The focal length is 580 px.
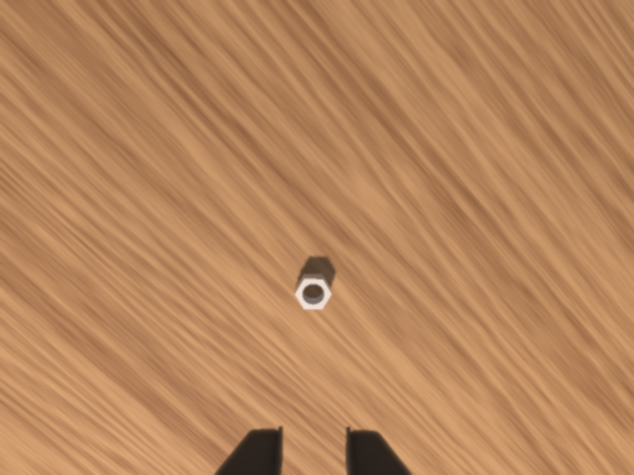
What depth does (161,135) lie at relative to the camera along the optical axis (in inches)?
6.55

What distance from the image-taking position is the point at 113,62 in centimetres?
16.1

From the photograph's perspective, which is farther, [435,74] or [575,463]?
[575,463]

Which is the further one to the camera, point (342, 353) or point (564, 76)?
point (342, 353)

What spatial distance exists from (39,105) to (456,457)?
0.172 metres

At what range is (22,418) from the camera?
0.190 metres

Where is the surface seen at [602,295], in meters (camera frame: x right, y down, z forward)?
(0.090, 0.018, 0.183)

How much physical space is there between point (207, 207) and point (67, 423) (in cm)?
8.8

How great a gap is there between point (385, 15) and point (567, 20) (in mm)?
50

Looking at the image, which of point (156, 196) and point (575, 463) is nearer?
point (156, 196)

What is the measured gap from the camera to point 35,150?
6.56 inches

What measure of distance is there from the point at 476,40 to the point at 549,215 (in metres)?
0.057

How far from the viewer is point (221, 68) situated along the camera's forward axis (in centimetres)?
16.2

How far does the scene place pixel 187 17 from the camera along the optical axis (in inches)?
6.21

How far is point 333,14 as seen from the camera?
0.158 meters

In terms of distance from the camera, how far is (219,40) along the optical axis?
0.160 metres

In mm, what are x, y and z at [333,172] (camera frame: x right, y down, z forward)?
(5, -19, 170)
